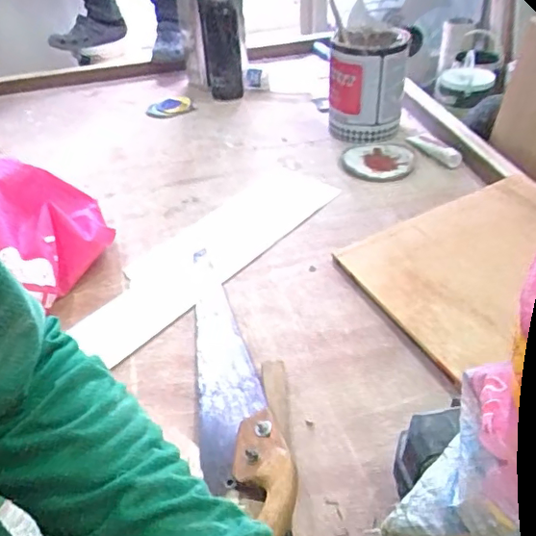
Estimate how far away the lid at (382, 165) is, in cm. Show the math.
Opposite edges: (340, 163), (414, 163)
True size ~ 16.0 cm
Apparent size = 414 - 340 = 74 px
Focal length ~ 550 px
Distance = focal length * true size / apparent size = 550 * 16.0 / 74 = 118.9 cm
